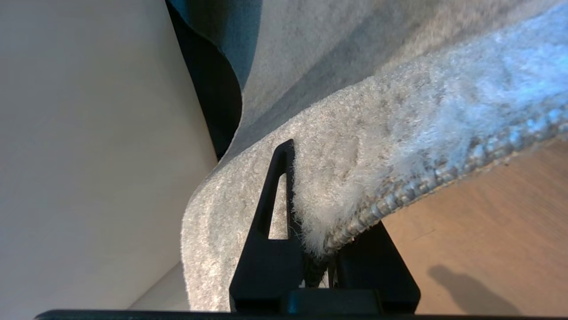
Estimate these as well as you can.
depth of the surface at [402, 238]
534 millimetres
